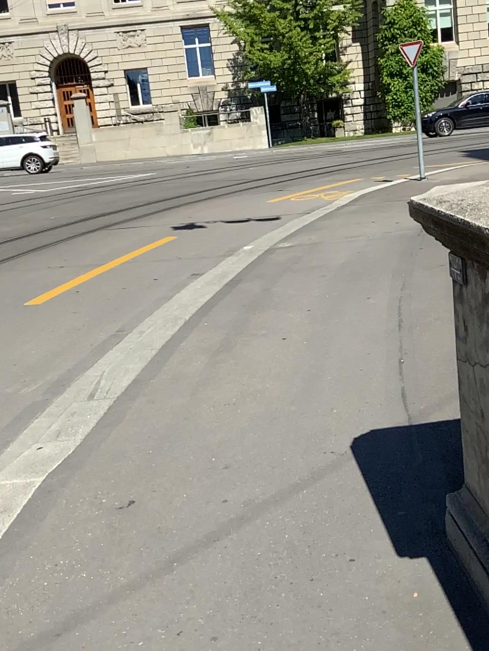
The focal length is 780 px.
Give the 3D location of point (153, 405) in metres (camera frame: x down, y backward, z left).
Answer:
(0.39, -3.87, 0.45)

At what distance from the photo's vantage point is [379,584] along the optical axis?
87.6 inches

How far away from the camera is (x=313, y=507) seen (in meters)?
2.67

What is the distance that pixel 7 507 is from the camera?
3.28m

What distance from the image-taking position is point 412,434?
3.14m

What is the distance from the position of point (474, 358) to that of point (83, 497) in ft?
5.54

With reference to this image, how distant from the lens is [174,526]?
2689mm

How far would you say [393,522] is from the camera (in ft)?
8.29

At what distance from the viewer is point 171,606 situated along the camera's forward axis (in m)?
2.27

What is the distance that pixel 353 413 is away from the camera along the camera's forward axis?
3.52 m

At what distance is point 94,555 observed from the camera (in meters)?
2.59

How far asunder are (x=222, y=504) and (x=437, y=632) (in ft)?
3.19

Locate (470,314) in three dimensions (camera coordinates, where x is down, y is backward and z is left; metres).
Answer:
(-0.03, -1.93, -0.57)

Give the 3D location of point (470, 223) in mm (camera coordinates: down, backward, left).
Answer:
(-213, -1599, -473)
